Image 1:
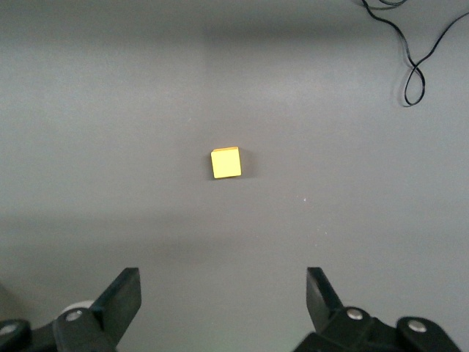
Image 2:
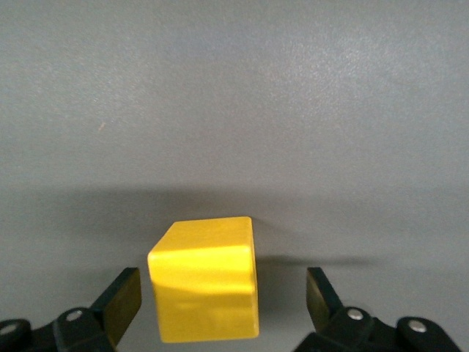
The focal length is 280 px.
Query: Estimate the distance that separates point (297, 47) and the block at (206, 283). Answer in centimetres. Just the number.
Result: 14.0
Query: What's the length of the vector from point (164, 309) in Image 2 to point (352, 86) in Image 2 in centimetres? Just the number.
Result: 16.0
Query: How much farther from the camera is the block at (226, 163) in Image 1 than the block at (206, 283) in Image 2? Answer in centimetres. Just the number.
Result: 39.4
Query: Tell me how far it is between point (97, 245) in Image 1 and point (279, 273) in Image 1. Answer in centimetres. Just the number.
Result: 40.0
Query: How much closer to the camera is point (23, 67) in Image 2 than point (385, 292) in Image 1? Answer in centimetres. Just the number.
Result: 45.1
